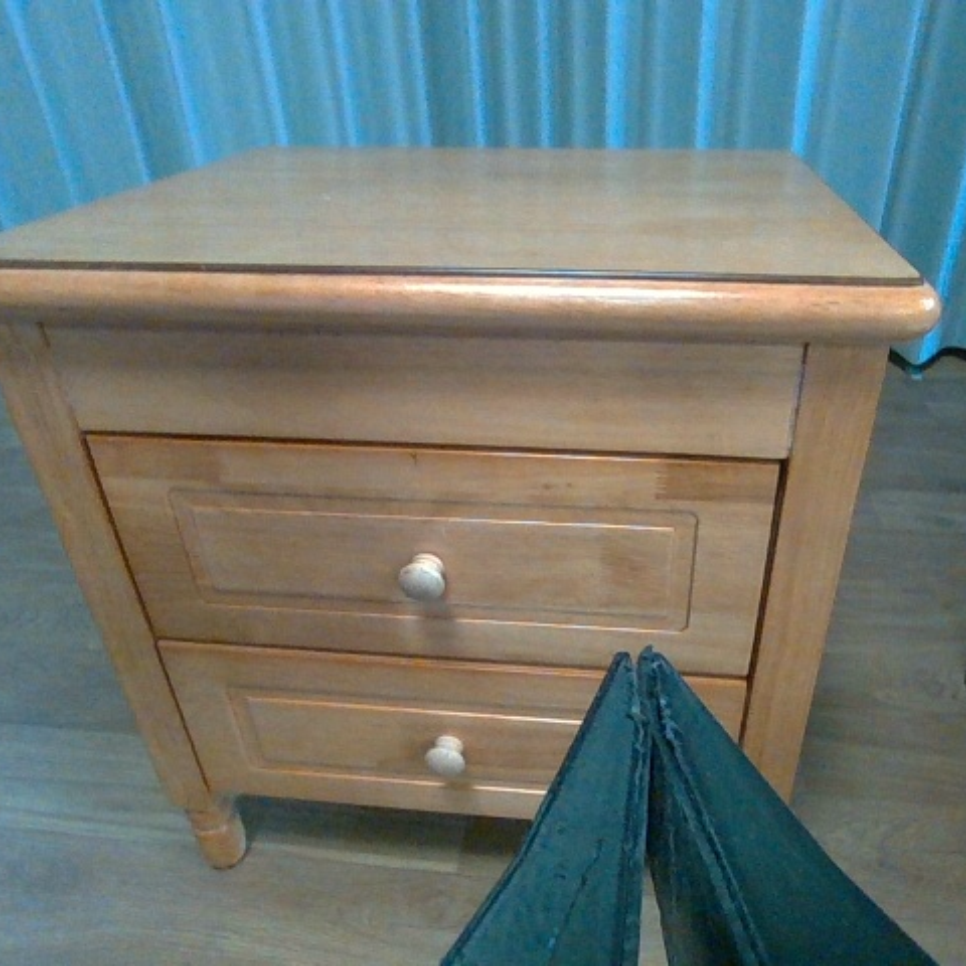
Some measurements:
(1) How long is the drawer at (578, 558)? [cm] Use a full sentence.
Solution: A ruler laid along the drawer at (578, 558) would read about 36.4 cm.
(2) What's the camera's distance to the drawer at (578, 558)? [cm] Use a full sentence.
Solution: Along the camera's viewing axis, the drawer at (578, 558) is 43.4 cm out.
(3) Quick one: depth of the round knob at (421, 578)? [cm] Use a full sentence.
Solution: The round knob at (421, 578) sits 43.0 cm from the camera.
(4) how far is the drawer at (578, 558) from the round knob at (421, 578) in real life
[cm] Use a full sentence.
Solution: The distance from the round knob at (421, 578) to the drawer at (578, 558) is 8.5 cm.
